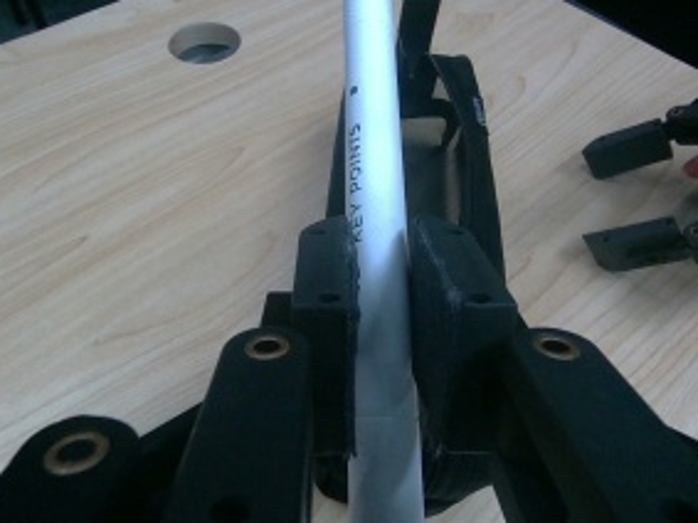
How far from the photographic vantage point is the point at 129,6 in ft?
1.27

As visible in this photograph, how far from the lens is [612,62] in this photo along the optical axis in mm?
374

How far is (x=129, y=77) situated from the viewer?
0.34m

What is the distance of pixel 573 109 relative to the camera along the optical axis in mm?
344

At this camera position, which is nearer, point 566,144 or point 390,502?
point 390,502

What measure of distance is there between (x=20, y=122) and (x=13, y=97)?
2.6cm

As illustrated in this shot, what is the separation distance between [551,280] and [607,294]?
27 millimetres

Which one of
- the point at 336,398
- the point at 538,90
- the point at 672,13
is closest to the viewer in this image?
the point at 336,398

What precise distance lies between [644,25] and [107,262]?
5.019 feet

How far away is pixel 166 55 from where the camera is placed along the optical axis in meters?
0.35

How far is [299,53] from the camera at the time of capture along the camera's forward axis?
0.36 m

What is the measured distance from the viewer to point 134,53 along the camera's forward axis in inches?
13.96

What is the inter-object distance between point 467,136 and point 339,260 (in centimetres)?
15.6

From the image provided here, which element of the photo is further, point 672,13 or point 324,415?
point 672,13

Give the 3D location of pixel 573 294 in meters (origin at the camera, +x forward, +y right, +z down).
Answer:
(0.264, 0.109, 0.016)

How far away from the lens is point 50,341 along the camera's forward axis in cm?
23.3

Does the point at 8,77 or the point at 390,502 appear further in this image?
the point at 8,77

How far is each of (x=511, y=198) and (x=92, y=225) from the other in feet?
0.73

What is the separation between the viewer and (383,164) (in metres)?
0.12

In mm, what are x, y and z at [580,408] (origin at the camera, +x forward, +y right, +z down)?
(63, 27, 17)

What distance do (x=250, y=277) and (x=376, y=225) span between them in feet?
0.51

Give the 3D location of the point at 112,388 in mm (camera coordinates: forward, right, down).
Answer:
(223, -100, 54)

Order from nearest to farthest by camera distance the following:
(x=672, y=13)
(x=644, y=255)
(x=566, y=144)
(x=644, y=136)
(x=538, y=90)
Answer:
(x=644, y=255), (x=644, y=136), (x=566, y=144), (x=538, y=90), (x=672, y=13)
